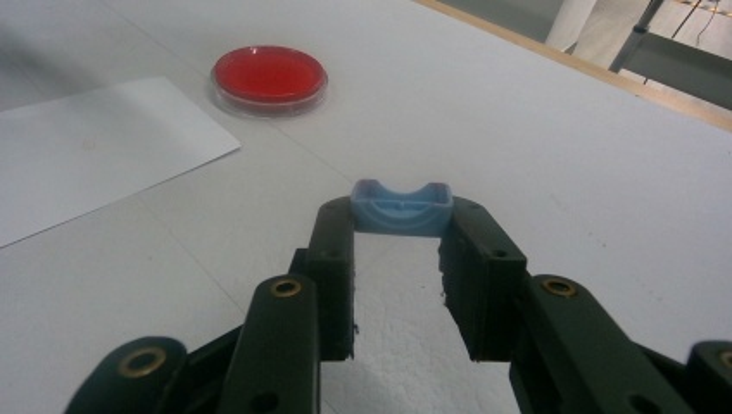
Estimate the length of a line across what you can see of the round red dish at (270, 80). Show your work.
True span ~ 7.4 cm
Opposite edges: (214, 81), (327, 81)
Span in the image = 327 - 214 = 113 px
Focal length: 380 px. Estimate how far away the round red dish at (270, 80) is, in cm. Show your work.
Distance from the camera = focal length * true span / span in the image = 380 * 7.4 / 113 = 24.9 cm
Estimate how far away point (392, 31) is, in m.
0.38
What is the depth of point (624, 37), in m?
2.47
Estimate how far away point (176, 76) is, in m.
0.27
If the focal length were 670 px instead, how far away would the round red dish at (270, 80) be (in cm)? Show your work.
Distance from the camera = focal length * true span / span in the image = 670 * 7.4 / 113 = 43.9 cm
